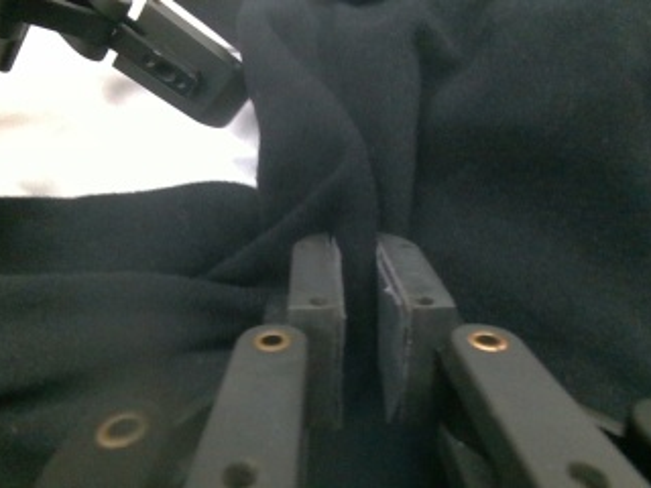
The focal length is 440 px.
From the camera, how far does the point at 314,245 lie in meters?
0.102

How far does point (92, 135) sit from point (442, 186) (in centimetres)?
16.0

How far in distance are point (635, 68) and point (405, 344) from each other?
9.6 cm

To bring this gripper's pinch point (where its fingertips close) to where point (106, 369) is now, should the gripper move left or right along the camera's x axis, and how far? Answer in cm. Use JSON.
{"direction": "left", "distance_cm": 5.7}

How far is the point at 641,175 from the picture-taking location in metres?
0.103

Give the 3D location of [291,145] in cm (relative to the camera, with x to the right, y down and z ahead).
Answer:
(-0.9, -2.6, 11.6)

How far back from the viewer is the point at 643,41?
116mm

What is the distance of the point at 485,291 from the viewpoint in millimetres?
107

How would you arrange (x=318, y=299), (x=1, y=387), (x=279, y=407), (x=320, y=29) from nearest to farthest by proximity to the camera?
(x=279, y=407) → (x=318, y=299) → (x=1, y=387) → (x=320, y=29)

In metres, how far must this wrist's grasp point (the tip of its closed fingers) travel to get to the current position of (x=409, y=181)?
0.029

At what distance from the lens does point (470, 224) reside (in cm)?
11.7

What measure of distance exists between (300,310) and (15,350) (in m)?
0.077

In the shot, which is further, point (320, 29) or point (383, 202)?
point (320, 29)

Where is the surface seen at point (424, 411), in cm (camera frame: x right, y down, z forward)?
(1.7, 3.0, 7.8)

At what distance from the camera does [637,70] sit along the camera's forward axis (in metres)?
0.113

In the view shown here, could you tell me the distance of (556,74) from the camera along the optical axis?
4.53 inches

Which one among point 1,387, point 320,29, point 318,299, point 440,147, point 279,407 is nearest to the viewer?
point 279,407

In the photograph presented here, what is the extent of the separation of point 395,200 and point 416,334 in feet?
0.163

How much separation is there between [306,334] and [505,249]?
0.200 feet

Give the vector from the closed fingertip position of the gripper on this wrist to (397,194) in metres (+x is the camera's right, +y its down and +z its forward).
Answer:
(0.014, -0.020, 0.005)

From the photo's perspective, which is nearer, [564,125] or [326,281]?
[326,281]

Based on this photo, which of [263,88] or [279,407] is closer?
[279,407]

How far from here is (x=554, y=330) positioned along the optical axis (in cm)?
9.9

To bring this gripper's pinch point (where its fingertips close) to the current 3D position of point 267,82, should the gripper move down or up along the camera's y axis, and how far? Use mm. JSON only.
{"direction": "up", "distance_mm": 54}

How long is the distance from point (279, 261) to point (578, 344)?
0.072 metres

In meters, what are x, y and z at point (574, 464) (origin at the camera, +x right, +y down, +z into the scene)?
(0.027, 0.024, 0.048)

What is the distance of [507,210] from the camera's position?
0.377 ft
